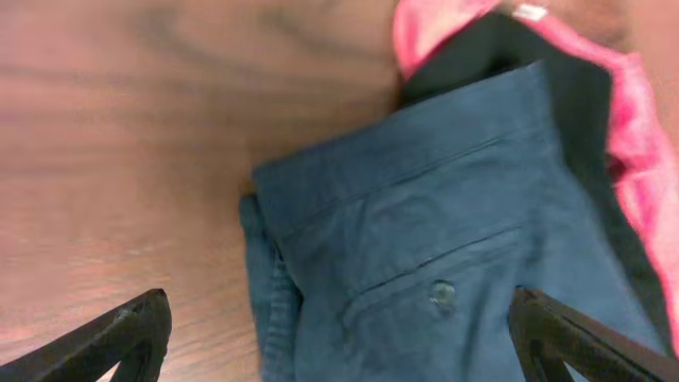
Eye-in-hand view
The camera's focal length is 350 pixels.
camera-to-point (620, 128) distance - 29.1cm
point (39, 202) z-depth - 17.3cm
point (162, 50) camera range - 20.4cm
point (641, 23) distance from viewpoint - 37.6cm
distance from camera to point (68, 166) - 17.9cm
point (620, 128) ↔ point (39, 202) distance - 41.5cm
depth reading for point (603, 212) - 26.4cm
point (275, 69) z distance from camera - 22.8cm
